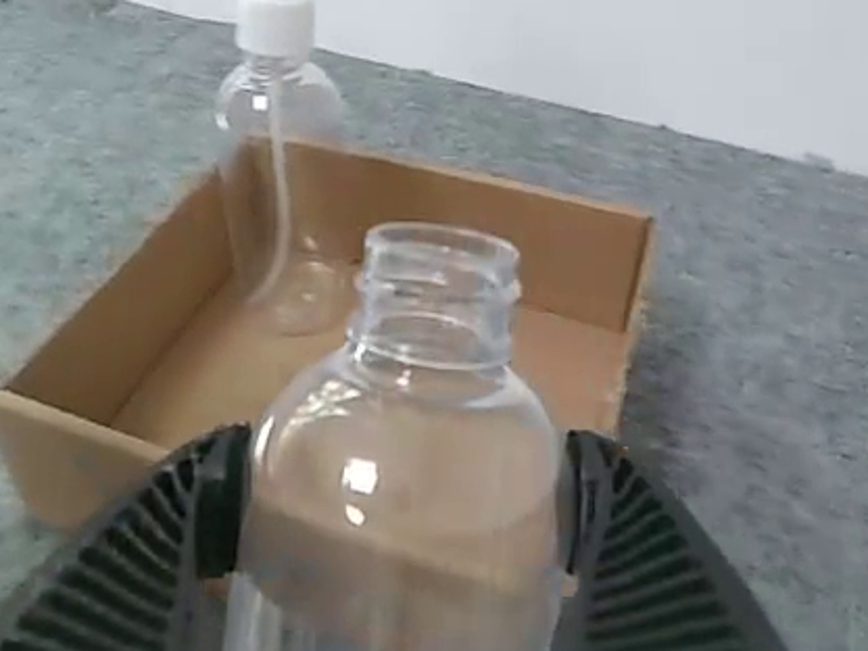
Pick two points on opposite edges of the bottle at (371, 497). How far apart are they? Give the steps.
Actual size ~ 3.8 cm
Edges: (250, 486), (556, 516)
Size in pixels = sqrt((556 - 250)**2 + (516 - 486)**2) = 307 px
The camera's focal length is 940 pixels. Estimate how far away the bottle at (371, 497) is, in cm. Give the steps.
Distance from the camera = focal length * actual size / size in pixels = 940 * 3.8 / 307 = 11.6 cm
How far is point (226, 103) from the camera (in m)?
0.30
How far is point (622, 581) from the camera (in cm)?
9.8
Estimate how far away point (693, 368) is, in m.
0.34
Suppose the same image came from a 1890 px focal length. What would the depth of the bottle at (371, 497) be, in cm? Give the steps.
Distance from the camera = focal length * actual size / size in pixels = 1890 * 3.8 / 307 = 23.4 cm
